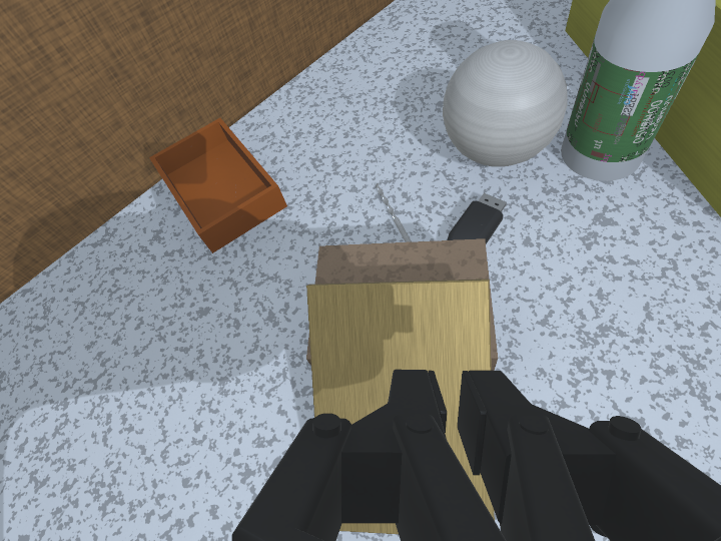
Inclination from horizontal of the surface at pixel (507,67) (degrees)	18
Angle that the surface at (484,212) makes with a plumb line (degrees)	90
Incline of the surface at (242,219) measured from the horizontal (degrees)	90
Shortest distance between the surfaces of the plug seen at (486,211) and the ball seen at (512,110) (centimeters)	1.6
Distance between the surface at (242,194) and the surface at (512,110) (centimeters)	16.9
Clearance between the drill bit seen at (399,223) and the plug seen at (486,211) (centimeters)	1.7
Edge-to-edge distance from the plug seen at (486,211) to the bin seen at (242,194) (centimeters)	10.3
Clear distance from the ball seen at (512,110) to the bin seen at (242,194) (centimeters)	10.3
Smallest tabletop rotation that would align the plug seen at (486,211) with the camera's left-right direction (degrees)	54
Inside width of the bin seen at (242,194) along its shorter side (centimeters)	4.8
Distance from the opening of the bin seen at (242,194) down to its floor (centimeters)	1.6
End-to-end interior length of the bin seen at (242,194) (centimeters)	7.7
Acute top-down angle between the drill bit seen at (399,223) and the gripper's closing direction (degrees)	69
